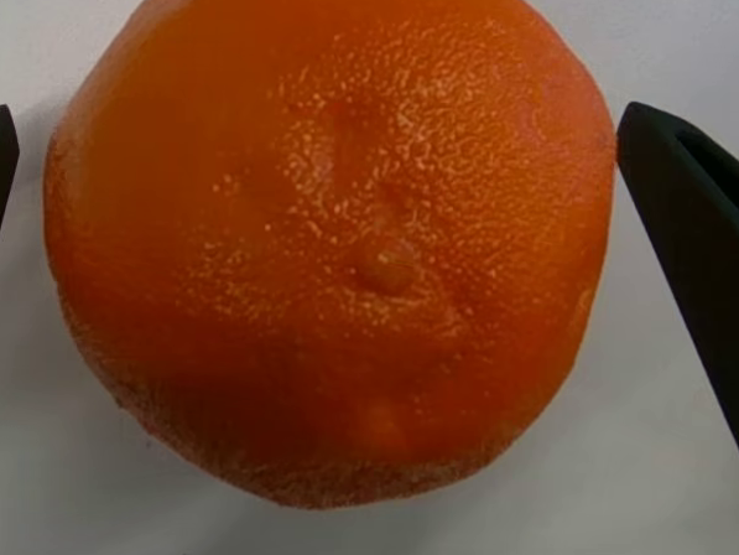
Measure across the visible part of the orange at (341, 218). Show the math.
Actual size ≈ 6.3 cm
Edge pixels: (104, 53), (566, 375)
Apparent size = √((566 - 104)² + (375 - 53)²) = 563 px
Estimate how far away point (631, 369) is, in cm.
16.4
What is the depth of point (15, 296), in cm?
14.4
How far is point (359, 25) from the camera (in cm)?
8.0
